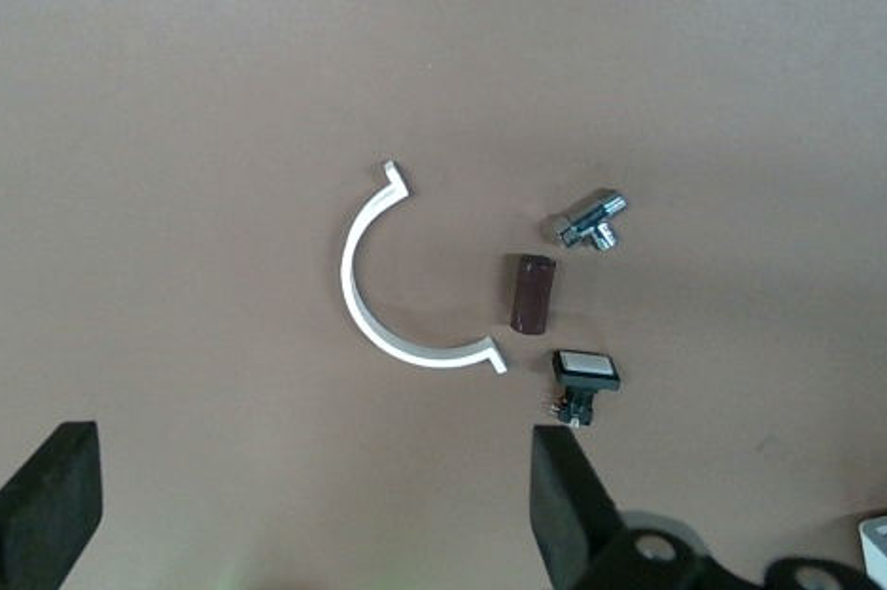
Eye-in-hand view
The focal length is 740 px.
For the jaws to point directly at the white curved bracket near (396, 191), the camera frame direction is up.
Measured against the claw, the white curved bracket near (396, 191) lies right.
In the gripper's forward direction, the gap from the tips to the white curved bracket near (396, 191) measures 42.5 centimeters.
